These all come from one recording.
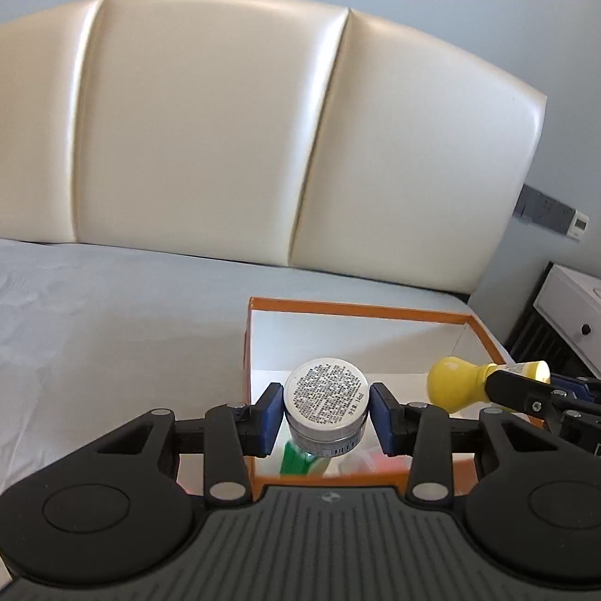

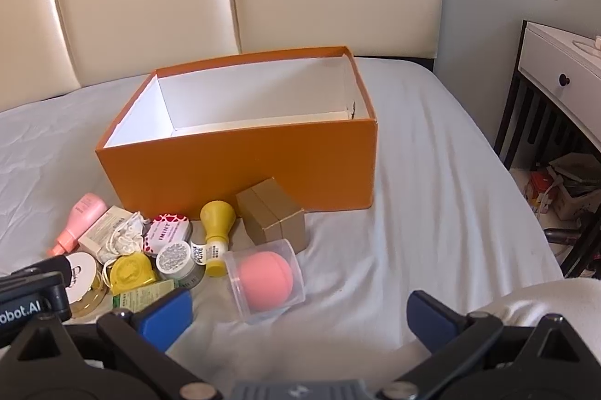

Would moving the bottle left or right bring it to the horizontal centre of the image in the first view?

left

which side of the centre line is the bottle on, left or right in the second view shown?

left

